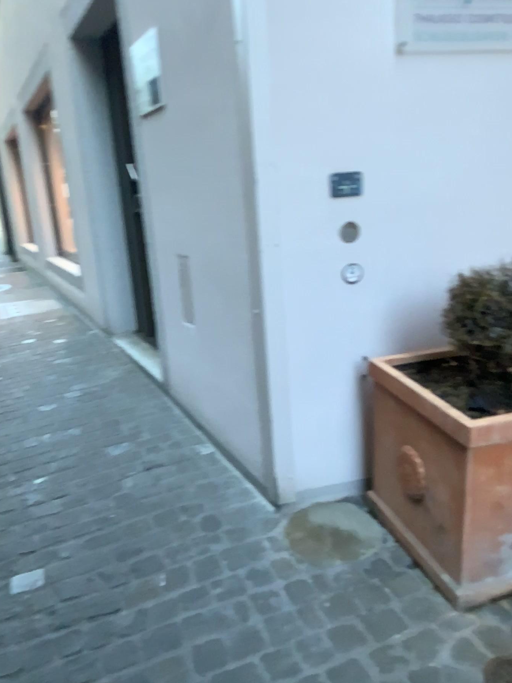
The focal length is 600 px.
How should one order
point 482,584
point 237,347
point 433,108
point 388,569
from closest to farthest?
point 482,584 < point 388,569 < point 433,108 < point 237,347

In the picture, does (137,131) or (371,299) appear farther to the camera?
(137,131)

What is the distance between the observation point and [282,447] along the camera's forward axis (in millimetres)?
2096

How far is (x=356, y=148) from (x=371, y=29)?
361mm

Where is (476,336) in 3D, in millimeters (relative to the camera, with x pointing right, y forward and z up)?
(624, 1698, 14)

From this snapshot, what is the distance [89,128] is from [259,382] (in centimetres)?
286

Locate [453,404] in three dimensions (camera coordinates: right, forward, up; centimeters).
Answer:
(55, 166, -17)

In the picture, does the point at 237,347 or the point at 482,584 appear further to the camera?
the point at 237,347

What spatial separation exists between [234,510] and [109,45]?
3.21 m

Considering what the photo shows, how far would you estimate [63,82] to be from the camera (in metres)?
4.23

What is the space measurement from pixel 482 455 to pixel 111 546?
1.23m

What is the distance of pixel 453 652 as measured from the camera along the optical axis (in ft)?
4.95

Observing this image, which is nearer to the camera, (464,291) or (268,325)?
(464,291)

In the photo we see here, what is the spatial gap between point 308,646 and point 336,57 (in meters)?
1.69

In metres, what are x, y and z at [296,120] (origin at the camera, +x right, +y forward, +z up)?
(0.13, 1.85, 0.68)

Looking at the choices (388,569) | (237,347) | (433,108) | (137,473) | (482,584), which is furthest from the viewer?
(137,473)

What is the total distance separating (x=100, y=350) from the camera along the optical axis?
4.28m

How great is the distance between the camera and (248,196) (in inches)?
77.3

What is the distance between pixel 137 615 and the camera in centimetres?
171

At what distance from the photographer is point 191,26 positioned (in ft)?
6.64

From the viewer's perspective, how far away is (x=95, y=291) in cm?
460

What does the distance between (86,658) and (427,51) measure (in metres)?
2.04

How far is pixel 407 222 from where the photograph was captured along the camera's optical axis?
2039 millimetres
